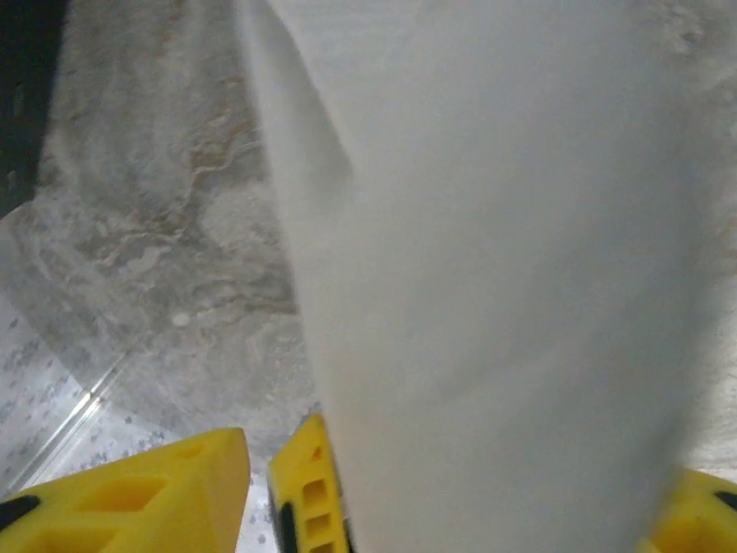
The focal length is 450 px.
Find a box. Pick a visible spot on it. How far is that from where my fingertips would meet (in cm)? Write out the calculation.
Where the fingertips would meet: pixel (375, 447), depth: about 9.3 cm
Box: pixel (507, 254), depth: about 16.6 cm
Forward = object depth - fingertip depth = 16.6 - 9.3 = 7.3 cm
Right of the fingertips: about 5.0 cm
Down from the fingertips: about -4.4 cm
Distance = sqrt(forward^2 + right^2 + down^2) = sqrt(7.3^2 + 5.0^2 + (-4.4)^2) = 9.9 cm
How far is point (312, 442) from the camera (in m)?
0.192
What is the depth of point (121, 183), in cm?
25.6
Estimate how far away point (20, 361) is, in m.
0.574
